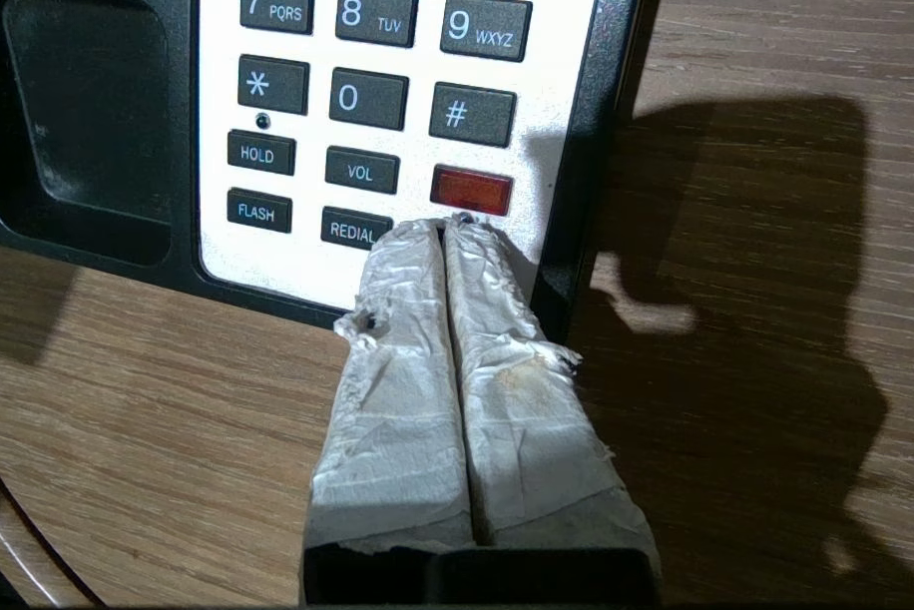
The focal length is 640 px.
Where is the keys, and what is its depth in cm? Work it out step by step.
Location: (361, 98)
Opposite edges: (330, 94), (404, 104)
Span in pixels = sqrt((404 - 330)**2 + (104 - 94)**2) = 75 px
Real span ~ 1.4 cm
Distance from the camera = focal length * real span / span in pixels = 640 * 1.4 / 75 = 11.9 cm
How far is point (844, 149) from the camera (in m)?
0.125
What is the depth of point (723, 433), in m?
0.145
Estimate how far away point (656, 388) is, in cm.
14.8
